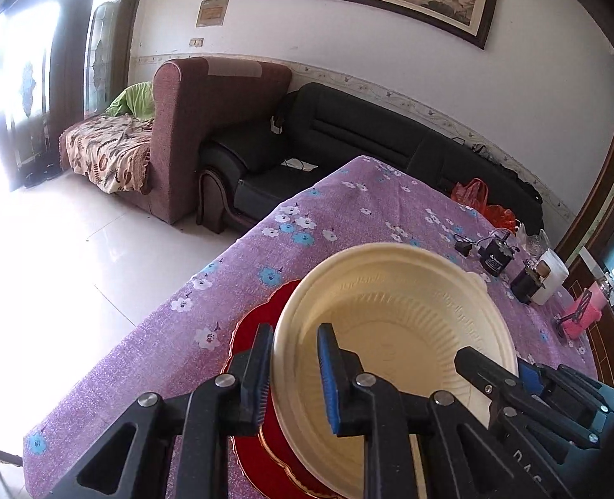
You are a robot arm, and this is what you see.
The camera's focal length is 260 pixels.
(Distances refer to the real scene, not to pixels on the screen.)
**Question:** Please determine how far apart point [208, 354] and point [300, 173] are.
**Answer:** 123.7 cm.

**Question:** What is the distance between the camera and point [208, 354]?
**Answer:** 17.1 cm.

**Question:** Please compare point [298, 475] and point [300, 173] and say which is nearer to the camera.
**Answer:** Point [298, 475].

